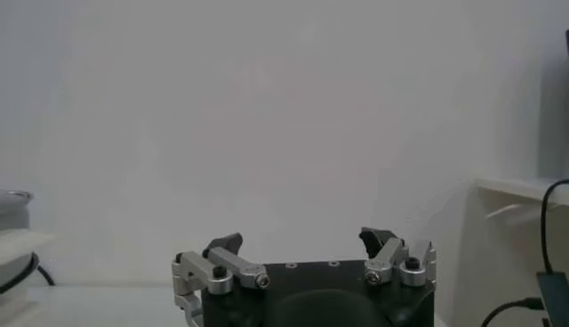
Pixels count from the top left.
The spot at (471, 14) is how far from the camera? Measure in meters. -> ~0.548 meters
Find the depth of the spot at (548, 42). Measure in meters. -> ~0.550 meters
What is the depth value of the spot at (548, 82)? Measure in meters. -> ~0.555 meters
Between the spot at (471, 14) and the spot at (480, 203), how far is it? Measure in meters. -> ~0.363 meters
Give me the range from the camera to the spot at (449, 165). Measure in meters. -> ~0.571 meters
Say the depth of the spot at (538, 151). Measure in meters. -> ~0.565 meters
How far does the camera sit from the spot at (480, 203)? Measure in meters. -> ~0.572 meters
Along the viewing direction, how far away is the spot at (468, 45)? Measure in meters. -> ~0.552 meters
